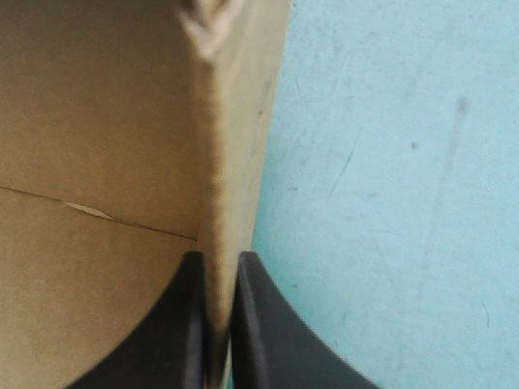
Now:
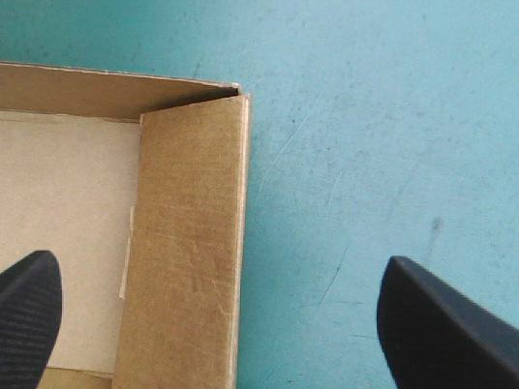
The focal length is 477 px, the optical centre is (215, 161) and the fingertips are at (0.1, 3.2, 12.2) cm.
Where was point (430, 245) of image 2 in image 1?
[456, 127]
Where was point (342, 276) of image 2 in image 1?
[354, 166]
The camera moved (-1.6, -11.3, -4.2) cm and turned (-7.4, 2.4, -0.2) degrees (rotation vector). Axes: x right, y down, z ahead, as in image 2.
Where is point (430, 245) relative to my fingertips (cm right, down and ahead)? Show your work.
Same point in image 1: (456, 127)
Lens distortion: small
With the camera's turn undone = (456, 127) rotated by (7.4, -2.4, 0.2) degrees = (436, 66)
Disparity in y = 66 − 245 = -179 px
Pixels from centre = 66 − 161 = -95 px
Depth = (focal length × move down − pixels from centre × move ahead) ÷ disparity = (477 × (-11.3) − (-95) × (-4.2)) ÷ (-179) = (-5390.1 − 399) ÷ (-179) = -5789.1 ÷ (-179) = 32.3 cm
Right of the camera ≈ 14.4 cm
Down from the camera ≈ 5.6 cm
Offset = (right, down, depth) − fingertips = (14.4, 5.6, 32.3) − (0.1, 3.2, 12.2) = (14.3, 2.4, 20.1) cm
Would the fingertips close on that exact spot? no
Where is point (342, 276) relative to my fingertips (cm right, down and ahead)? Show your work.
Same point in image 1: (354, 166)
Lens distortion: small
With the camera's turn undone = (354, 166) rotated by (7.4, -2.4, 0.2) degrees = (334, 105)
Disparity in y = 105 − 276 = -171 px
Pixels from centre = 105 − 161 = -56 px
Depth = (focal length × move down − pixels from centre × move ahead) ÷ disparity = (477 × (-11.3) − (-56) × (-4.2)) ÷ (-171) = (-5390.1 − 235.2) ÷ (-171) = -5625.3 ÷ (-171) = 32.9 cm
Right of the camera = (x − centre x) × depth ÷ focal length = (342 − 215) × 32.9 ÷ 477 = 8.8 cm
Down from the camera = (y − centre y) × depth ÷ focal length = (276 − 161) × 32.9 ÷ 477 = 7.9 cm
Offset = (right, down, depth) − fingertips = (8.8, 7.9, 32.9) − (0.1, 3.2, 12.2) = (8.7, 4.7, 20.7) cm
Would the fingertips close on that exact spot? no
